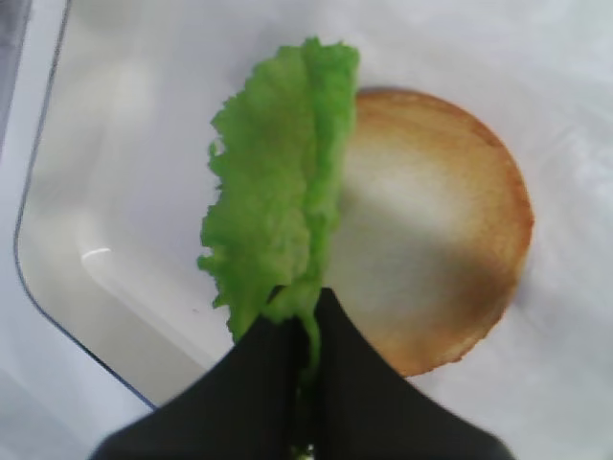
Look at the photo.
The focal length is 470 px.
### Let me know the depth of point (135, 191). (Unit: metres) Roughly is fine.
0.21 m

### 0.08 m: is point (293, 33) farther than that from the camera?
yes

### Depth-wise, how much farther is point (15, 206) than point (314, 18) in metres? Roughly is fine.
0.09 m

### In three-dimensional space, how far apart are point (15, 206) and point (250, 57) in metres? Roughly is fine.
0.16 m

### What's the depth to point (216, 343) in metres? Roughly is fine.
0.21 m

